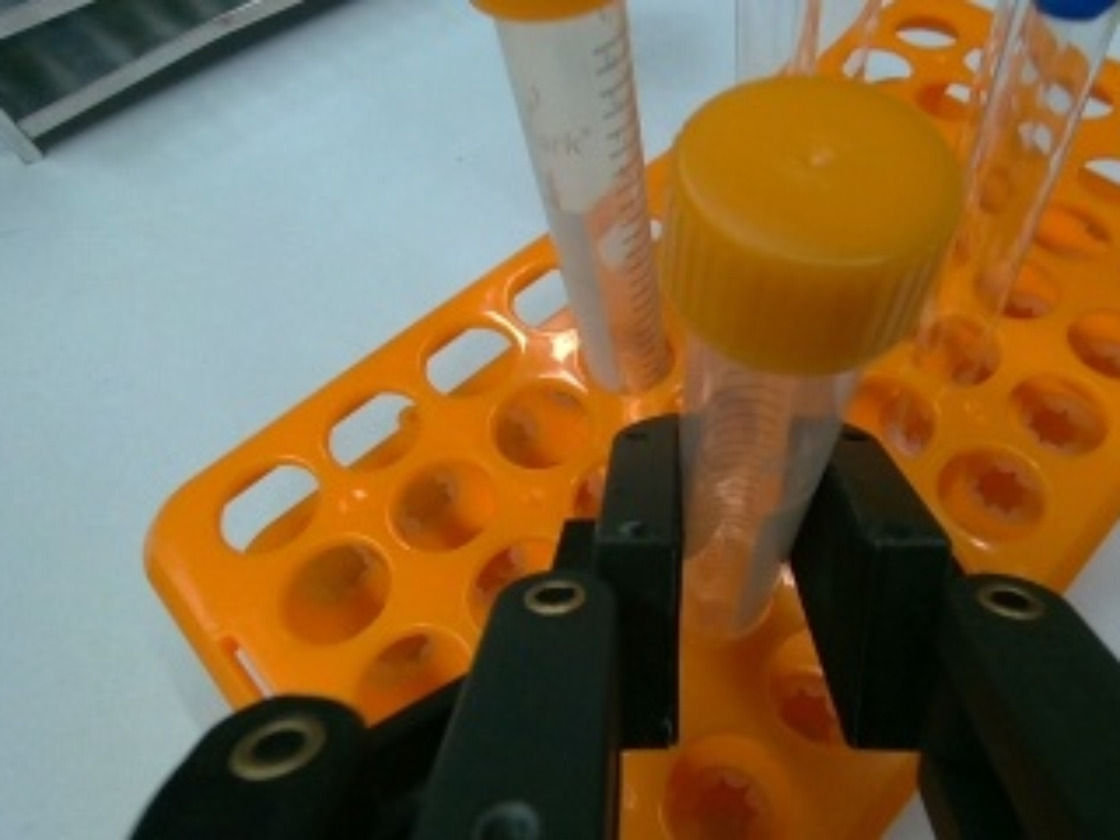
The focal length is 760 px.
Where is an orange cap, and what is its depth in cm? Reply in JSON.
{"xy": [813, 204], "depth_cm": 4.8}
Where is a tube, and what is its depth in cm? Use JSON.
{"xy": [565, 40], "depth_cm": 8.7}
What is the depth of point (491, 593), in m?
0.128
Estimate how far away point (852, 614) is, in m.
0.077
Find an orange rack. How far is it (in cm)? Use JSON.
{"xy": [337, 547], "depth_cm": 13.0}
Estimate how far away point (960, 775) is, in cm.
6.8
